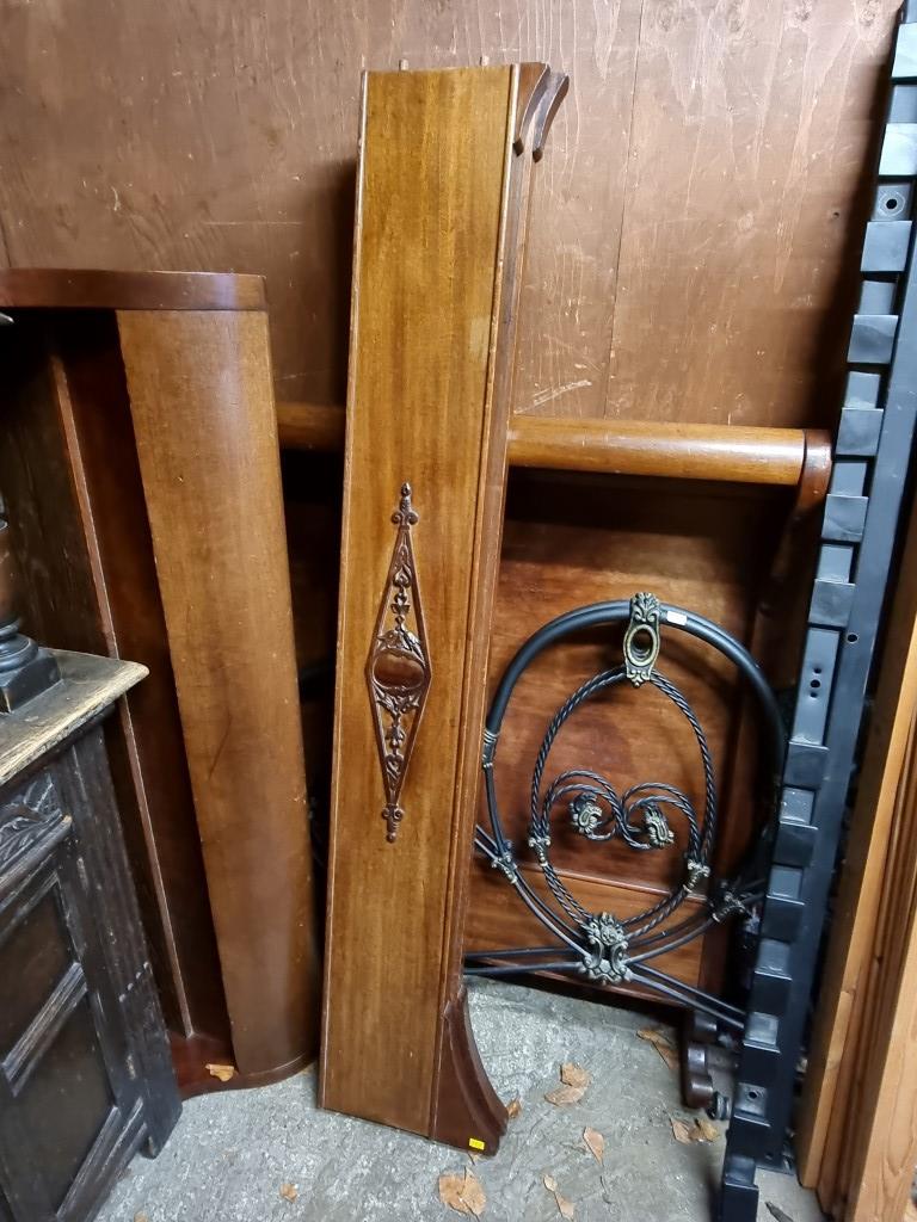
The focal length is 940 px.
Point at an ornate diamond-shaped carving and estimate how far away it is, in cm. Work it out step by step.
Pixel: (398, 665)
Edges: (391, 838), (405, 485)
Span in pixels = √((405 - 391)² + (838 - 485)²) = 353 px
Physical span ≈ 61.0 cm
Distance = focal length × physical span / span in pixels = 940 × 61.0 / 353 = 162.4 cm
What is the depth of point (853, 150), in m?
1.47
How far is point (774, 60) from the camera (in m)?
1.45
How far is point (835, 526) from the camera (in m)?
1.44
